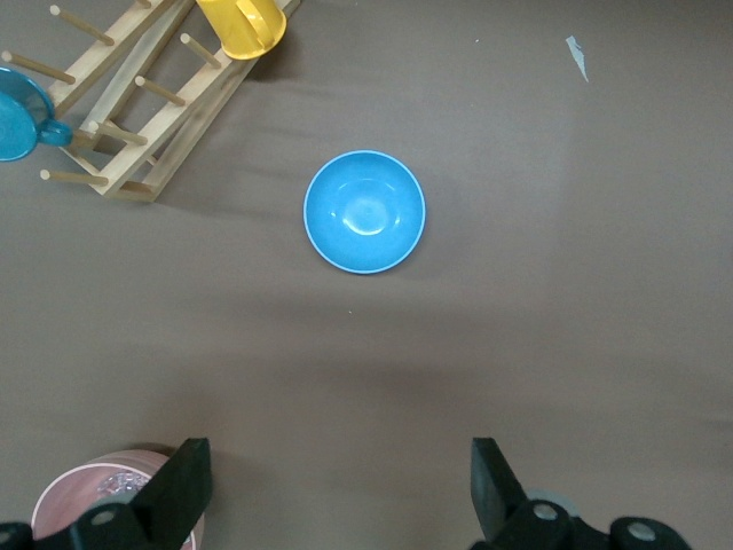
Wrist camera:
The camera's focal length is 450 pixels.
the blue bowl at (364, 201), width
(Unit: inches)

Best guess: 5.3 inches.

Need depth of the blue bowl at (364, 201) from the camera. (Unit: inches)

The blue bowl at (364, 201) sits about 20.6 inches away.

